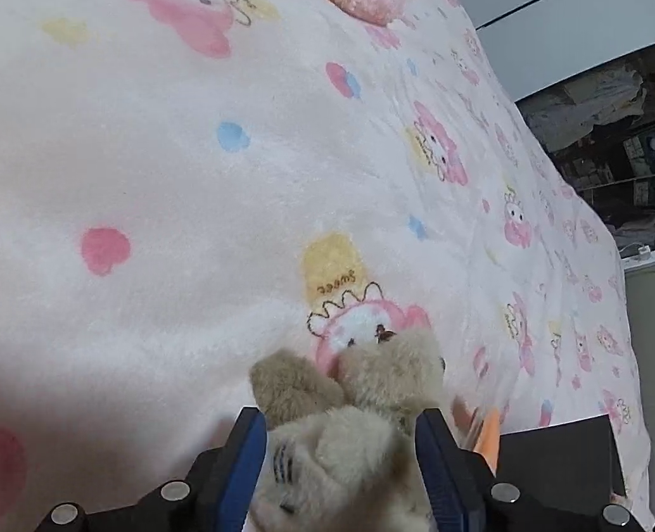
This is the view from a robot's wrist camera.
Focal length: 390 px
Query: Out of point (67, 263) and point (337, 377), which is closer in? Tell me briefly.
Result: Should be point (67, 263).
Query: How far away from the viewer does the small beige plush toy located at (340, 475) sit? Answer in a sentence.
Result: Its depth is about 104mm.
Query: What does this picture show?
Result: It shows a robot-style gripper at a fluffy beige stuffed toy on a white blanket with a pink cartoon print.
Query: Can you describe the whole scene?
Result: A gripper with two dark blue-padded fingers is positioned around a fluffy beige plush toy lying on a soft white blanket printed with pink cartoon characters and pink, blue and yellow shapes. A black flat-sided object and something orange lie to the right of the toy, and a pink item is partly visible at the top edge. In the upper right, beyond the blanket, there is a pale panel and a dark, cluttered space.
